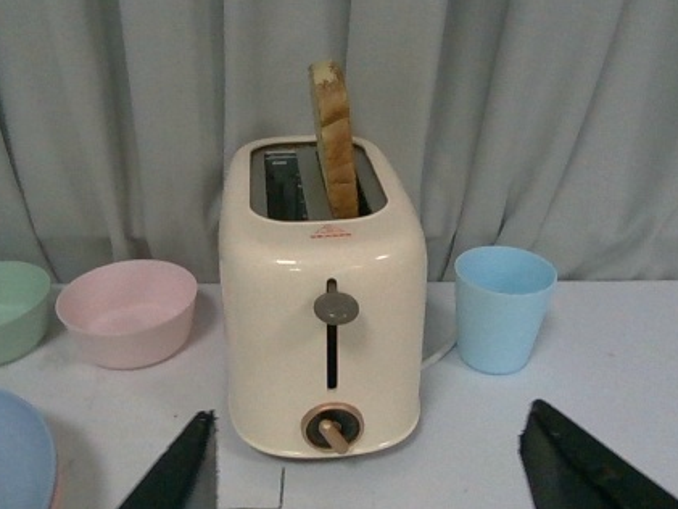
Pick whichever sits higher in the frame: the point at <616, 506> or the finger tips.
the finger tips

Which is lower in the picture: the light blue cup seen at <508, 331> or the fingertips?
the fingertips

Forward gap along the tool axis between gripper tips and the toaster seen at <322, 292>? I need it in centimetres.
22.8 cm

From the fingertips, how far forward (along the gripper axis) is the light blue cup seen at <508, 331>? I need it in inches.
12.5 in

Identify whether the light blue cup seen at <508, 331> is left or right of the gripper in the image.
right

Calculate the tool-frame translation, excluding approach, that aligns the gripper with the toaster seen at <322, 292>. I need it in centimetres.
1.0 cm right, 11.7 cm down

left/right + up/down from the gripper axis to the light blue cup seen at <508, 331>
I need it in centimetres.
15.4 cm right, 20.6 cm down

